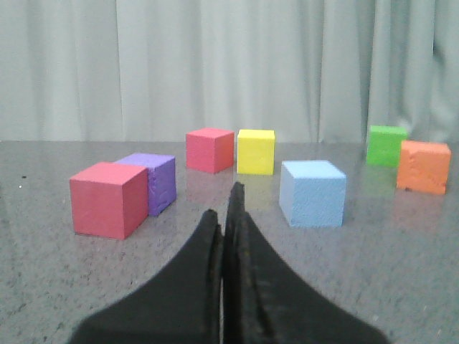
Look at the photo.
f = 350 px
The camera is 7.2 inches above the tabletop.
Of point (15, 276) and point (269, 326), point (15, 276) is lower.
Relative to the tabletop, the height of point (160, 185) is 1.4 inches.
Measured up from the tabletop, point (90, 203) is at 1.5 inches.
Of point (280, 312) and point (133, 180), point (133, 180) is lower.
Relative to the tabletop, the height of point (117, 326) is 5.8 inches.
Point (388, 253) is 0.0 inches above the tabletop.
